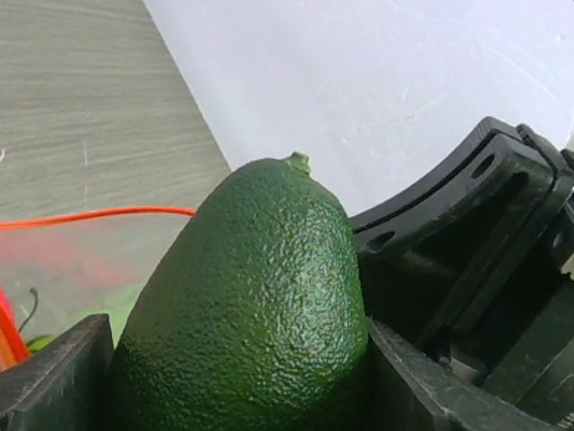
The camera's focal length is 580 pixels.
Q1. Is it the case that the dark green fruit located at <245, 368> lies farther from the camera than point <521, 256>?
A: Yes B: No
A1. B: No

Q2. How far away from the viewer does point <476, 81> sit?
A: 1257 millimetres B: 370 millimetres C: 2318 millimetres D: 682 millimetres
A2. D: 682 millimetres

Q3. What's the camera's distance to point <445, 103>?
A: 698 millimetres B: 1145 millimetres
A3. A: 698 millimetres

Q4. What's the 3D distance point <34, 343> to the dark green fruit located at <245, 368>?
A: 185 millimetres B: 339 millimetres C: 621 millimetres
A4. B: 339 millimetres

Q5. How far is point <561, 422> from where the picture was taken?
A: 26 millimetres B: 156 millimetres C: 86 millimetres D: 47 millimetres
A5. B: 156 millimetres

